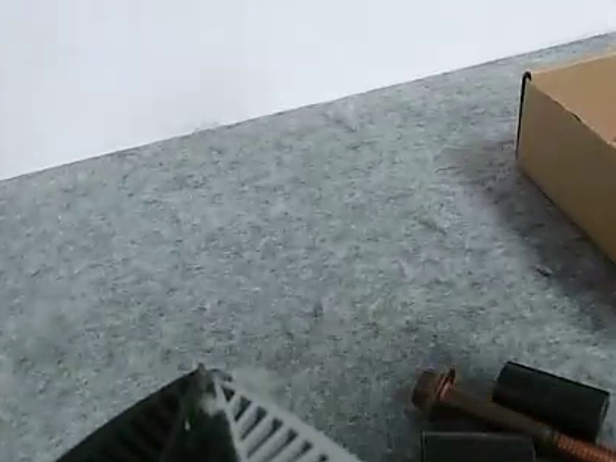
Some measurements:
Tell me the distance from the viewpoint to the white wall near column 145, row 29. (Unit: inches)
That's 16.2 in.

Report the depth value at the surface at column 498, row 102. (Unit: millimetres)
The depth is 428 mm.

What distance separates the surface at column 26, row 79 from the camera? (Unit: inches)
It's 16.1 in away.

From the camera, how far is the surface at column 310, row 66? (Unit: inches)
That's 17.7 in.

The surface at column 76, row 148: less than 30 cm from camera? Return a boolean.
false

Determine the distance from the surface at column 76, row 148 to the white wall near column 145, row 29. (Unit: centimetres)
Looks like 9.0 cm.

